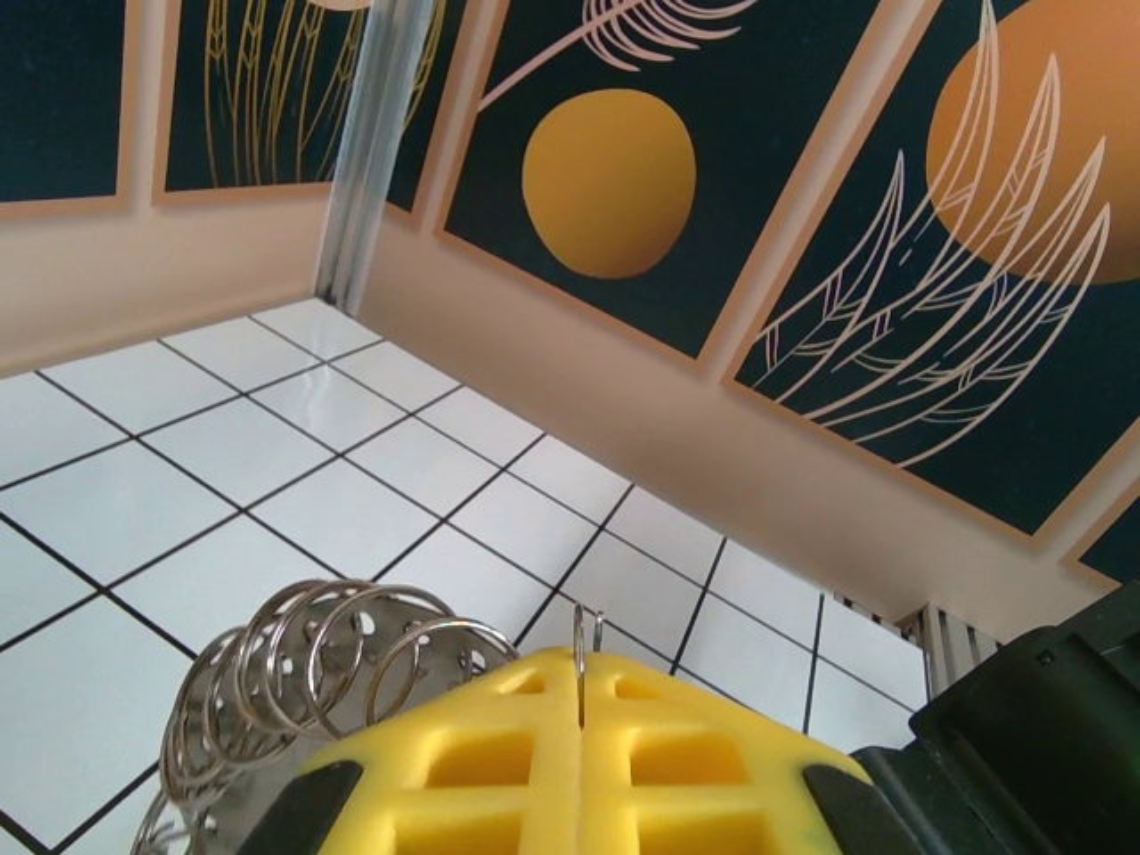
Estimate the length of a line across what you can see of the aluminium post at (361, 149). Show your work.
Physical size ≈ 5.6 cm
Endpoints: (341, 145), (395, 158)
Apparent size = √((395 - 341)² + (158 - 145)²) = 56 px
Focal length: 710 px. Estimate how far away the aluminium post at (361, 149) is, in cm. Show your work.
Depth = focal length · physical size / apparent size = 710 · 5.6 / 56 = 71.0 cm
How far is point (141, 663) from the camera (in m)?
0.36
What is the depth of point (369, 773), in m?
0.06
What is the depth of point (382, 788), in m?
0.06
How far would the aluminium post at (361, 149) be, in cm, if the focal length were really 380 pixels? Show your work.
Depth = focal length · physical size / apparent size = 380 · 5.6 / 56 = 38.0 cm
